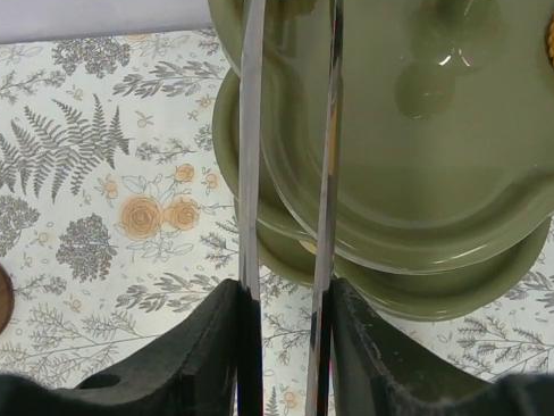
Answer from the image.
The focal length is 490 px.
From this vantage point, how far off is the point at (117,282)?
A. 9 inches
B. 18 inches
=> B
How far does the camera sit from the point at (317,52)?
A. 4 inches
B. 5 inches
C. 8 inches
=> C
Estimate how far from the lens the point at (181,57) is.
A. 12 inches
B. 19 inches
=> B
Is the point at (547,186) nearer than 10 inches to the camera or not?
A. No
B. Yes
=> B
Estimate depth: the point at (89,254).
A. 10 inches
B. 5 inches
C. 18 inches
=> C
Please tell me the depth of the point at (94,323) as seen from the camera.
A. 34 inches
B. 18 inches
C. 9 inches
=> B
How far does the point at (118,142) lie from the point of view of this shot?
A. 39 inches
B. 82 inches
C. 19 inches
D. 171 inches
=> C
